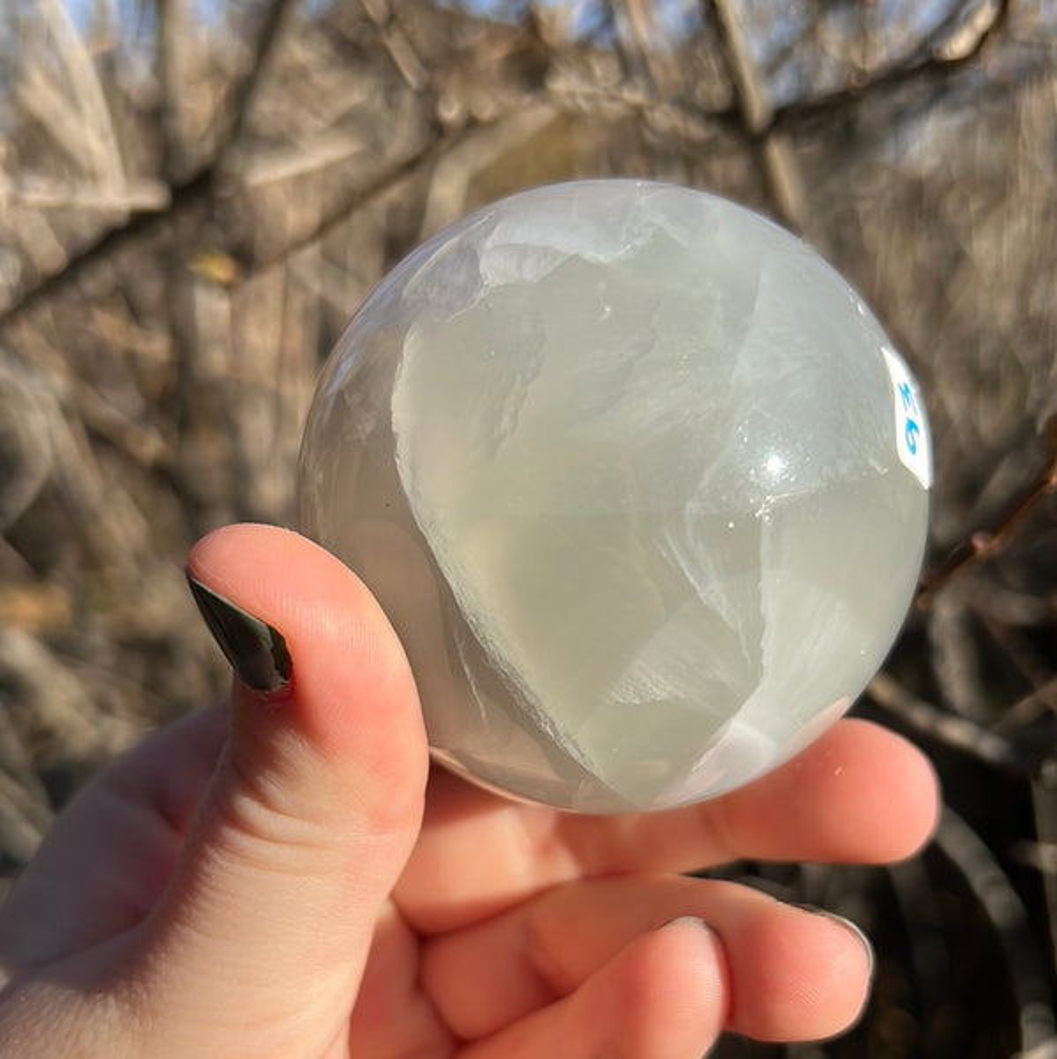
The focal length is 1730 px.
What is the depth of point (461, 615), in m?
0.176
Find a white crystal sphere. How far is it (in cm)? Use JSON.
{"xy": [622, 493], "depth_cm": 17.3}
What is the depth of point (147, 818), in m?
0.236
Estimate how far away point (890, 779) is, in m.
0.231
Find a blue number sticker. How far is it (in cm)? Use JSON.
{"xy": [909, 419], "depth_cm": 19.1}
